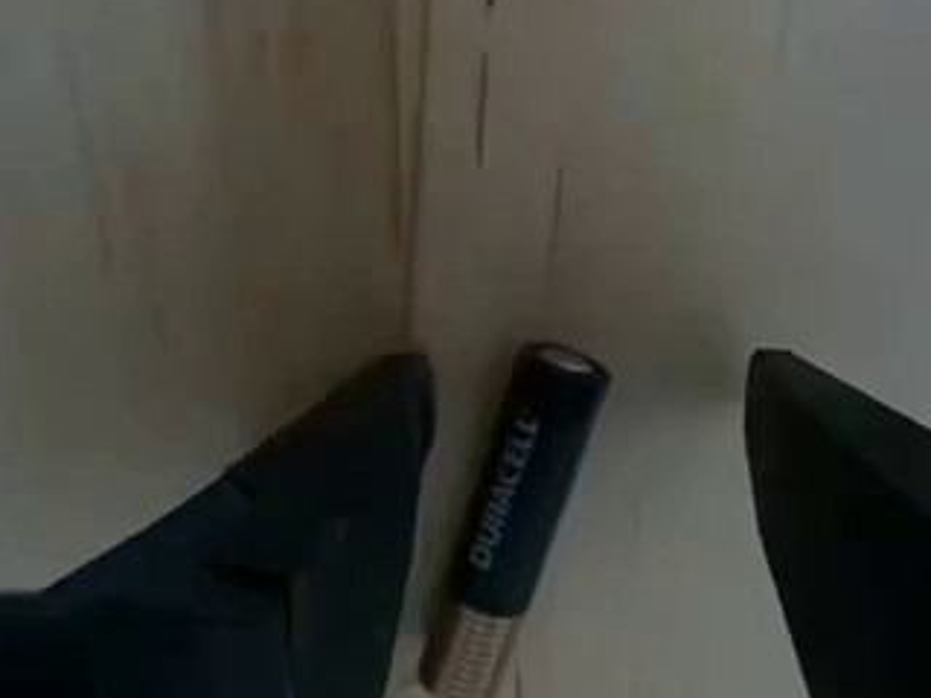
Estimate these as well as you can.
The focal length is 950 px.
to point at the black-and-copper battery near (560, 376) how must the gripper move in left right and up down 0.1 cm left, then 0.7 cm up
